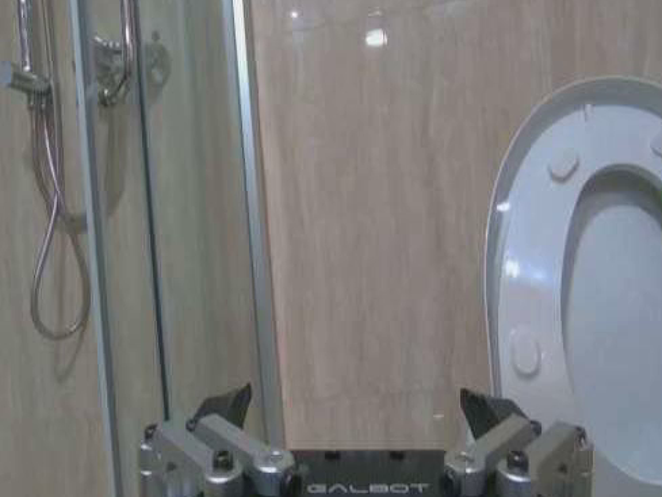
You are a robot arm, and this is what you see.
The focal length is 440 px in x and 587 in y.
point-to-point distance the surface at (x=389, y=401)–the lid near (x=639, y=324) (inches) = 18.2
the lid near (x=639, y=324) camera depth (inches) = 22.6
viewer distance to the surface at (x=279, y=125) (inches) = 38.2
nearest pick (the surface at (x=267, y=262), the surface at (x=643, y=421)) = surface at (x=643, y=421)
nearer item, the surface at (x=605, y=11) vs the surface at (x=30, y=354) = surface at (x=605, y=11)
